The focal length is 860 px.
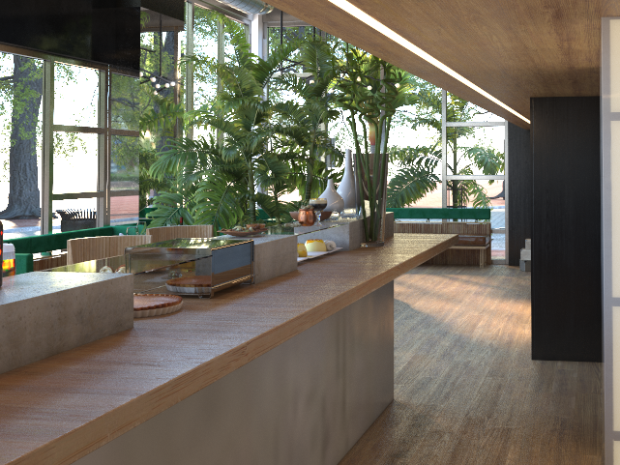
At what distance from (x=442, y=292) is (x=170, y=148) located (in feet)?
12.0

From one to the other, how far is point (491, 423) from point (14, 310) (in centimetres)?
353

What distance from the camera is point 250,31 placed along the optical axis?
13604 millimetres

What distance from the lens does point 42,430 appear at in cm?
161

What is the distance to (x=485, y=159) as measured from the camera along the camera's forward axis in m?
12.8

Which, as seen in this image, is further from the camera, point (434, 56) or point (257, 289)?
point (434, 56)

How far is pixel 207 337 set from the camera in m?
2.38

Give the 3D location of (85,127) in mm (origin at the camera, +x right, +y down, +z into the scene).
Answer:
(-2363, -1142, 9569)

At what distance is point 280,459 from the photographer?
373 cm

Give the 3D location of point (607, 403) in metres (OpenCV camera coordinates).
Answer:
(1.04, 0.60, 2.96)

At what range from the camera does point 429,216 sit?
42.5ft

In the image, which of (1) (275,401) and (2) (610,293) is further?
(1) (275,401)

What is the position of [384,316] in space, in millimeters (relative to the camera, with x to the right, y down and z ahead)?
(463, 516, 5369)

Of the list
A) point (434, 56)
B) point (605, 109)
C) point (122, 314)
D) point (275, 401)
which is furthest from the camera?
point (434, 56)

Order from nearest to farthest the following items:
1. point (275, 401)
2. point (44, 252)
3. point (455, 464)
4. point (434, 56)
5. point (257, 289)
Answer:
point (257, 289) < point (275, 401) < point (434, 56) < point (455, 464) < point (44, 252)

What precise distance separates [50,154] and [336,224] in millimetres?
5377

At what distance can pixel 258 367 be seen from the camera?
347 centimetres

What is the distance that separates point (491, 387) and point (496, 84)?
2043 mm

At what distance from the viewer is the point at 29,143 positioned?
882 cm

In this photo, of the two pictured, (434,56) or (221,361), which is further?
(434,56)

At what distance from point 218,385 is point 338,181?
281 inches

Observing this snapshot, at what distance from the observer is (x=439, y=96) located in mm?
12968

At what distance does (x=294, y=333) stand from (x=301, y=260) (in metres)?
1.38
